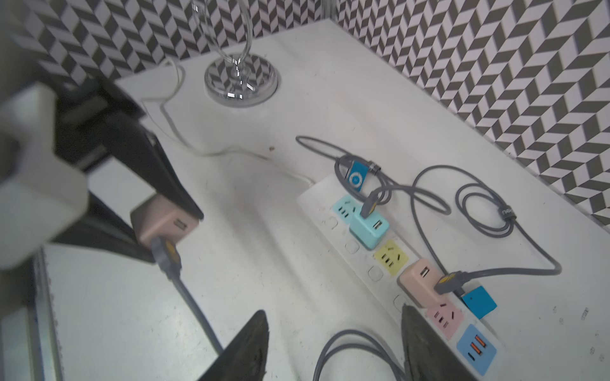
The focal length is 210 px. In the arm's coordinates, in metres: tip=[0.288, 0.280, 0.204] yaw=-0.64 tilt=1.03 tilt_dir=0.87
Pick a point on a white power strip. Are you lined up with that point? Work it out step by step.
White power strip: at (316, 201)
Going straight down, the gripper lands at: (308, 334)
Gap right in the image ~ 0.007 m
Gap up in the image ~ 0.168 m
Image right, in the arm's axes = (cos(yaw), sin(yaw)) = (cos(-0.64), sin(-0.64)) = (0.802, -0.597)
Image up, in the arm's axes = (-sin(yaw), cos(yaw)) = (0.597, 0.802)
Move = gap right * image right + gap up * image up = 0.007 * (0.802, -0.597) + 0.168 * (0.597, 0.802) = (0.106, 0.131) m
New position = tip + move = (0.288, 0.280) + (0.106, 0.131) = (0.394, 0.411) m
Distance to move = sqrt(0.106**2 + 0.131**2) = 0.169 m
Lined up (within 0.02 m)? 0.169 >= 0.02, so no
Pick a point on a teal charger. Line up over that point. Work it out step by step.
Teal charger: at (369, 229)
Going straight down, the gripper lands at: (308, 334)
Gap right in the image ~ 0.070 m
Gap up in the image ~ 0.106 m
Image right, in the arm's axes = (cos(yaw), sin(yaw)) = (cos(-0.64), sin(-0.64)) = (0.802, -0.597)
Image up, in the arm's axes = (-sin(yaw), cos(yaw)) = (0.597, 0.802)
Move = gap right * image right + gap up * image up = 0.070 * (0.802, -0.597) + 0.106 * (0.597, 0.802) = (0.119, 0.043) m
New position = tip + move = (0.288, 0.280) + (0.119, 0.043) = (0.407, 0.323) m
Distance to move = sqrt(0.119**2 + 0.043**2) = 0.127 m
Lined up already (within 0.02 m)? 0.127 >= 0.02, so no
